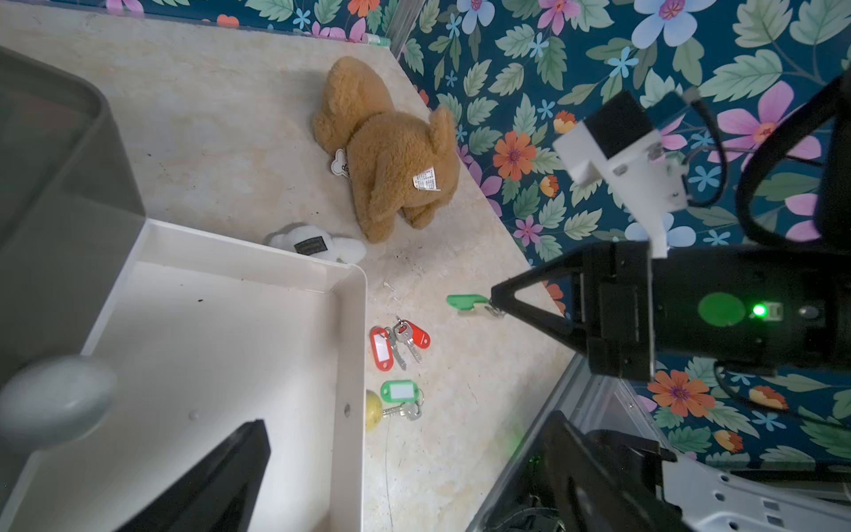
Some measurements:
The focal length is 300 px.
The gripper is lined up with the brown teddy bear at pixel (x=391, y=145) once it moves two centimetres to the left and five centimetres up.
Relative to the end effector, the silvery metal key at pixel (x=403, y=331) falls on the left.
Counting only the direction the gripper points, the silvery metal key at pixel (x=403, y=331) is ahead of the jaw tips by twenty-four centimetres.
